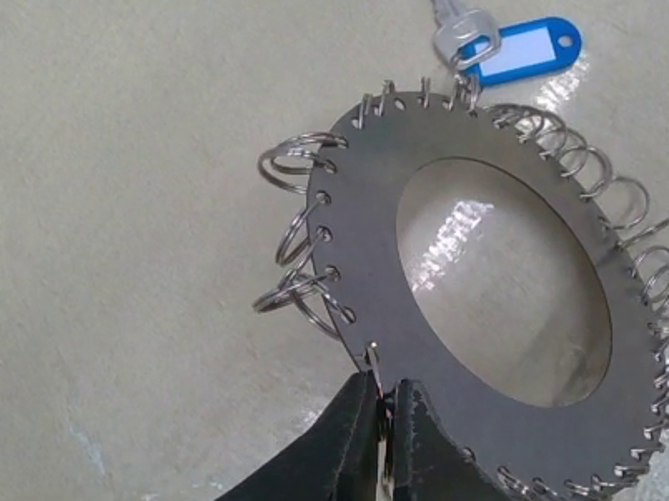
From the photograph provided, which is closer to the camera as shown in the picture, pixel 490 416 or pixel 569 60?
pixel 490 416

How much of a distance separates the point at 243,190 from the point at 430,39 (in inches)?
3.77

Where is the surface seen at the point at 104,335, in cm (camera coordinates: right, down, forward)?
(-9.0, 3.4, 26.8)

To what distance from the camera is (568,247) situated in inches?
9.07

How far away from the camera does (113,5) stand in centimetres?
28.1

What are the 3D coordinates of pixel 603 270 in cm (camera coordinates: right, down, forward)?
(9.4, 0.7, 21.8)

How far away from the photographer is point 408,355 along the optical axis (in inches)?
6.06

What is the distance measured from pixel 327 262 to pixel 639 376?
10.7 cm

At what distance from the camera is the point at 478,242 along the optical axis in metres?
0.247

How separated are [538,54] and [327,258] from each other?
14.6 cm

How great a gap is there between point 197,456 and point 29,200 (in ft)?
0.402

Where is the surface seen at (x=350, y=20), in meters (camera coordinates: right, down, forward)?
(0.007, -0.092, 0.266)

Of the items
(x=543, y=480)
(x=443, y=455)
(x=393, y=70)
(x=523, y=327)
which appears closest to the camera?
(x=443, y=455)

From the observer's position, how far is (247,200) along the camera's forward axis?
10.42 inches

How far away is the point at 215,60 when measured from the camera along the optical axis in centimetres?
27.3

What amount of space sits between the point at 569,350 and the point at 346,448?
163 mm

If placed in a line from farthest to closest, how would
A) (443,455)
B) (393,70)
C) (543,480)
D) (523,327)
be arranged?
(393,70) > (523,327) > (543,480) > (443,455)

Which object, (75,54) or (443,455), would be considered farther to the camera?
(75,54)

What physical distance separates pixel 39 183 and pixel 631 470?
243 mm

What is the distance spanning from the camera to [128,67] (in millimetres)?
277

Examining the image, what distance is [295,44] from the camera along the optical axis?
0.881 ft

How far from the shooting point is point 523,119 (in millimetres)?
250

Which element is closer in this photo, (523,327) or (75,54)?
(523,327)
